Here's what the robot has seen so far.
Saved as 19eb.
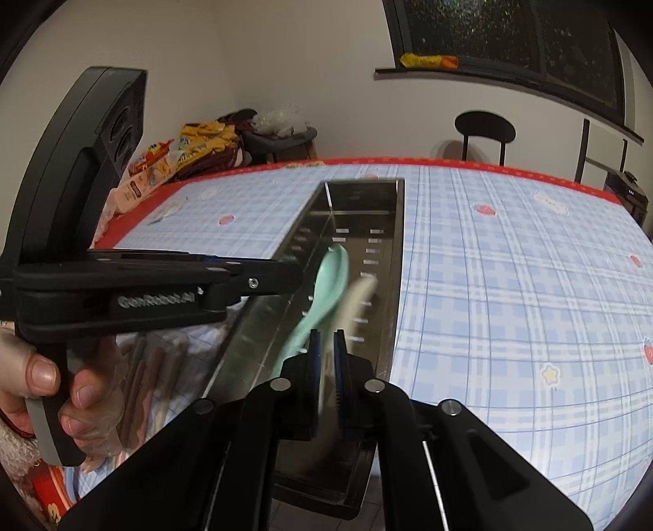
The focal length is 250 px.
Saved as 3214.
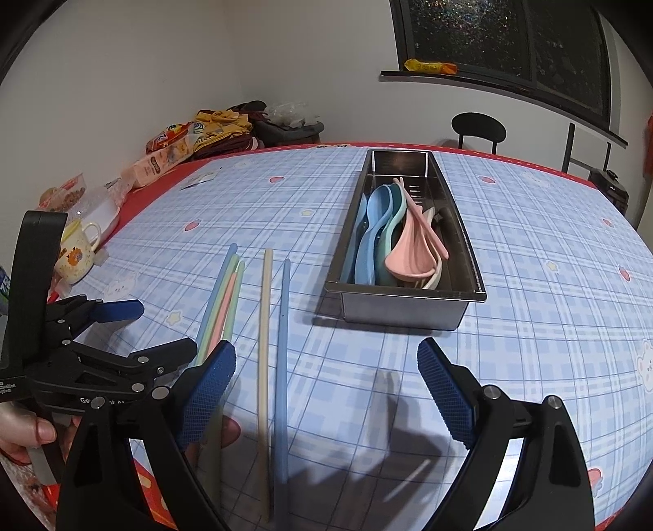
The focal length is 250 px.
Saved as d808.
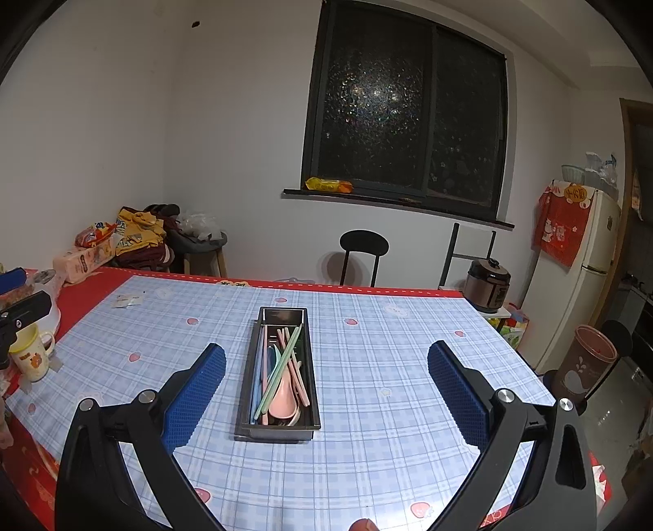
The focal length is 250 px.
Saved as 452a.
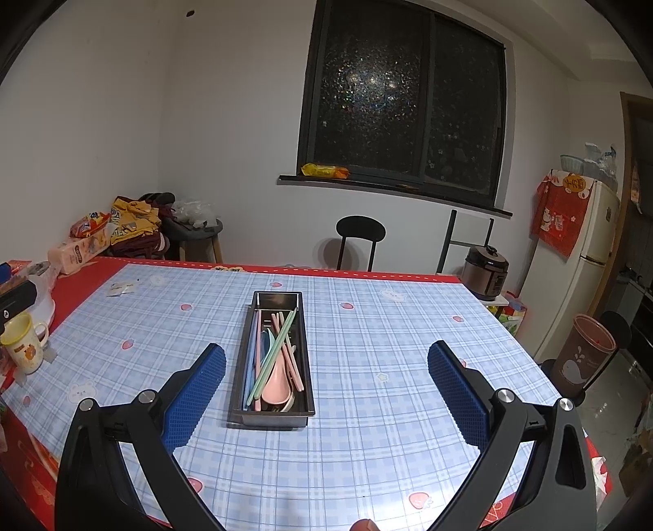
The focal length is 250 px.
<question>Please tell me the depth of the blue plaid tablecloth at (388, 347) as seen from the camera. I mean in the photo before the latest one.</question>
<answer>48.3 cm.</answer>
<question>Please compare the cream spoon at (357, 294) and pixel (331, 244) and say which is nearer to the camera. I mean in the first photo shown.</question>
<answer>The cream spoon at (357, 294).</answer>
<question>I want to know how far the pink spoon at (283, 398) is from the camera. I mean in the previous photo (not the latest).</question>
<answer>32.1 cm.</answer>
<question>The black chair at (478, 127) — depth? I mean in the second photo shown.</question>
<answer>78.1 cm.</answer>
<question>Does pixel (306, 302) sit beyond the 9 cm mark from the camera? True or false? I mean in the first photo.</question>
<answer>True.</answer>
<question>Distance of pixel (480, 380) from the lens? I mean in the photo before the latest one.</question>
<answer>7.1 cm.</answer>
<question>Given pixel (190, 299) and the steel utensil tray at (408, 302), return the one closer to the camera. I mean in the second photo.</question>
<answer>The steel utensil tray at (408, 302).</answer>
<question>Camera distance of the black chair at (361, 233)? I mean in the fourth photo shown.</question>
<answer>123.5 cm.</answer>
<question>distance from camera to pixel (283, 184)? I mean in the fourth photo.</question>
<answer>129.1 cm.</answer>
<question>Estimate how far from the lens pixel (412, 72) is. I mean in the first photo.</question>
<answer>76.7 cm.</answer>
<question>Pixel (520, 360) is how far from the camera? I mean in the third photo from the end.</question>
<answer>12.6 cm.</answer>
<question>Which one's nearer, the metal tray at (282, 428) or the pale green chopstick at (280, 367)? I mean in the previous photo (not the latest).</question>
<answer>The metal tray.</answer>
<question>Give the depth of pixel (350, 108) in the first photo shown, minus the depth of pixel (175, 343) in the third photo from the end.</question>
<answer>83.2 cm.</answer>
